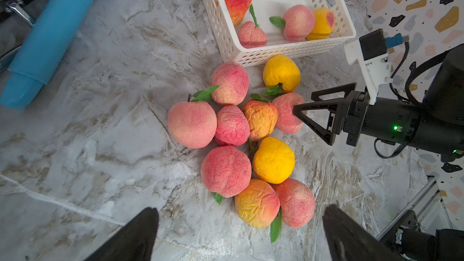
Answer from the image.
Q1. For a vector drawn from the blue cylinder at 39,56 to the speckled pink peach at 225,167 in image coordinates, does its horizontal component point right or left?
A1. Right.

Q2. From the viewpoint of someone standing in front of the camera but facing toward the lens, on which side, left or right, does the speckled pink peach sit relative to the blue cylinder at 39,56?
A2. Left.

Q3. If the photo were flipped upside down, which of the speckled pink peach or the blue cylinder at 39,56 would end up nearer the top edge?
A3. The speckled pink peach.

